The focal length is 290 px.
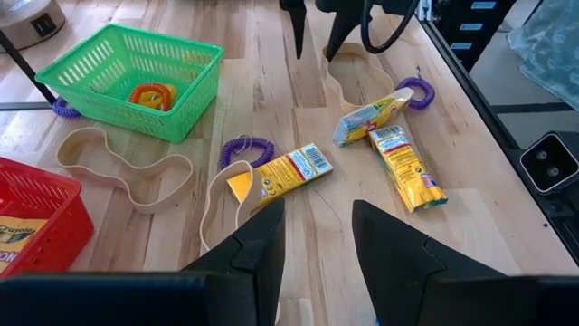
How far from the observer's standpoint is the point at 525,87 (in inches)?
70.62

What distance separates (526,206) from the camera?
27.7 cm

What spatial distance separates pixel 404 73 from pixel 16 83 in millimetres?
497

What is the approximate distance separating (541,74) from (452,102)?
6.753 feet

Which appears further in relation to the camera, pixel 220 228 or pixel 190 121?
pixel 190 121

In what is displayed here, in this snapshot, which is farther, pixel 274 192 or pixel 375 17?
pixel 375 17

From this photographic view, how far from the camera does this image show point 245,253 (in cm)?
6.6

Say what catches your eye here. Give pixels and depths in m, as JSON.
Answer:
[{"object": "green basket", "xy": [196, 98], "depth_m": 0.302}]

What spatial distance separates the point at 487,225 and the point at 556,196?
0.234 feet

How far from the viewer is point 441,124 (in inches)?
13.39

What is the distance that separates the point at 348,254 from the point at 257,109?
0.20 metres

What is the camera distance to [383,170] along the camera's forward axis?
298mm

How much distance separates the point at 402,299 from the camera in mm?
69

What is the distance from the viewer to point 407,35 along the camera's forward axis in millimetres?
455

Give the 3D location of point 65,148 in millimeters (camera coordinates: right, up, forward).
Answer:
(-227, 17, 291)

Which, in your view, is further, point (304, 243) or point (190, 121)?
point (190, 121)

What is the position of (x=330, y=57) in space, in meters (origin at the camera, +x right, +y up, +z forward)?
(0.051, 0.140, 0.380)

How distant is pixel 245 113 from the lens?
0.34 metres
